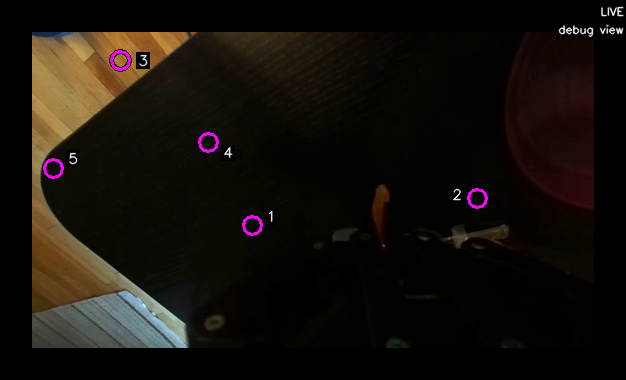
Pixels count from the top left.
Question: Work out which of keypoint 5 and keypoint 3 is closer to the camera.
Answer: Keypoint 5

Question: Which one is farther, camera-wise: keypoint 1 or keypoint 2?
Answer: Keypoint 1

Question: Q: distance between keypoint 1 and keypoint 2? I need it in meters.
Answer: Approx. 0.19 m

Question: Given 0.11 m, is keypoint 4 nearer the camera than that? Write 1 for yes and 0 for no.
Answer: 0

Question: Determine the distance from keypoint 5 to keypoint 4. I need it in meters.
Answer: Approx. 0.16 m

